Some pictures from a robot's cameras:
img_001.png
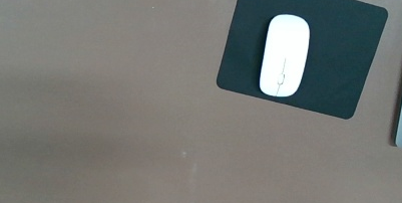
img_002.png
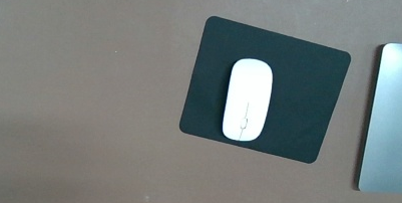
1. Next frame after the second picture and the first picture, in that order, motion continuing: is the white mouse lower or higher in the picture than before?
higher
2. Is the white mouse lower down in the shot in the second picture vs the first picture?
yes
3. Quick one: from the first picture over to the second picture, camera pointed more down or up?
up
